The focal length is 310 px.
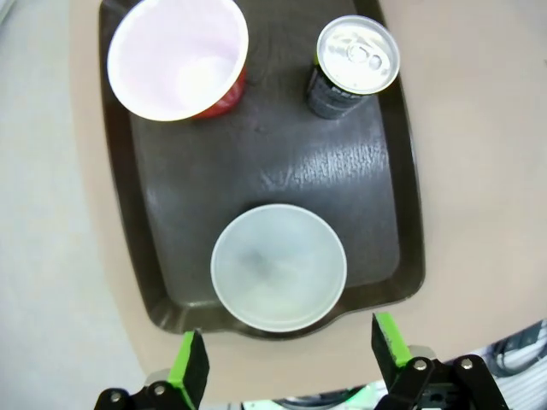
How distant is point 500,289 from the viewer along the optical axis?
346mm

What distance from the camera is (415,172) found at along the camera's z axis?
279 mm

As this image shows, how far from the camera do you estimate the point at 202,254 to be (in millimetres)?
307

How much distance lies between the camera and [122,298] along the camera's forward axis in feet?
1.031

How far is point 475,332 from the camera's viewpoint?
1.166 feet

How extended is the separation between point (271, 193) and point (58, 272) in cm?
26.9

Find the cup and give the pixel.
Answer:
[178,55]

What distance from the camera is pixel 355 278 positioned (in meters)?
0.320

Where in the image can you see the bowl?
(279, 266)

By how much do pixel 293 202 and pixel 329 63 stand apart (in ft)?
0.492

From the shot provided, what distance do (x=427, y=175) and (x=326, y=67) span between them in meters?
0.200

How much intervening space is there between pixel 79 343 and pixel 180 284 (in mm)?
187

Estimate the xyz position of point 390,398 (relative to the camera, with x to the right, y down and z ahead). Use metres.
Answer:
(0.037, 0.057, 0.077)

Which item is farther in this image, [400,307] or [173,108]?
[400,307]

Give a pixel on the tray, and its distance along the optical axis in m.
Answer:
(342,184), 0.298 m

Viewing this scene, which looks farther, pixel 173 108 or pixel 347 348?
pixel 347 348

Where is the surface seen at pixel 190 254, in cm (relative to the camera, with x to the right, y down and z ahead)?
(-7.8, 4.3, 30.6)

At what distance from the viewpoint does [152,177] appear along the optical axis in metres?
0.290

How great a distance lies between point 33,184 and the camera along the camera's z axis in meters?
0.286
